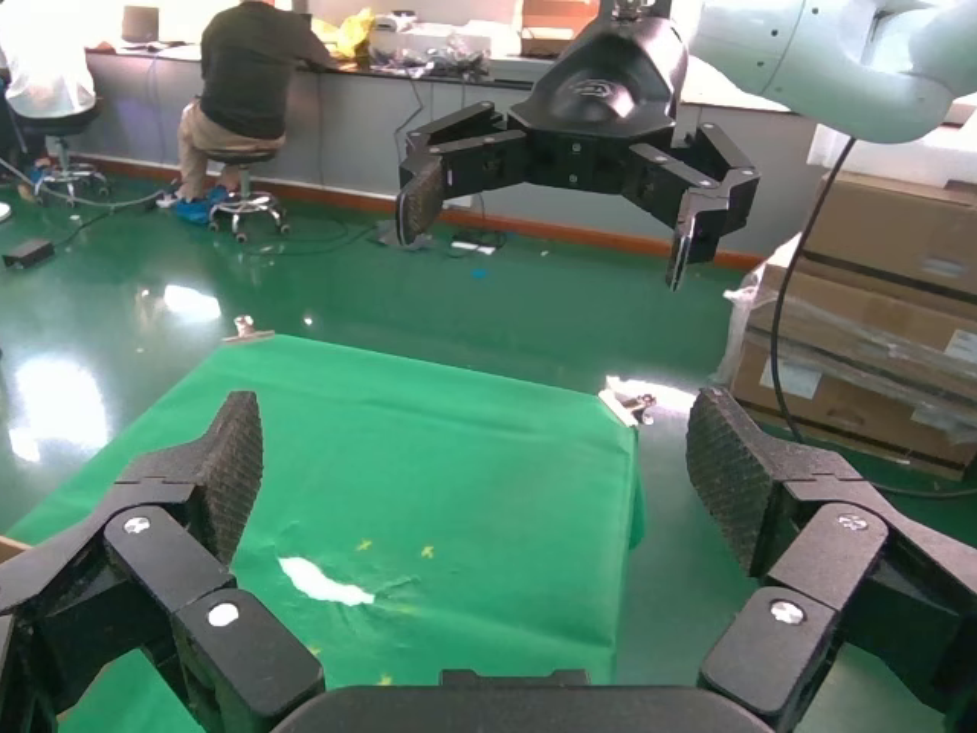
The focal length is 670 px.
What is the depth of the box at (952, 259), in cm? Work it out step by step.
Real span ~ 29.8 cm
Endpoints: (938, 309), (972, 191)
Apparent span = sqrt((972 - 938)**2 + (309 - 191)**2) = 123 px
Distance from the camera = focal length * real span / apparent span = 670 * 29.8 / 123 = 162.3 cm
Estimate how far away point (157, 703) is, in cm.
52.0
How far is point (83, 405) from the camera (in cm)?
214.6
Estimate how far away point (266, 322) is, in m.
2.65
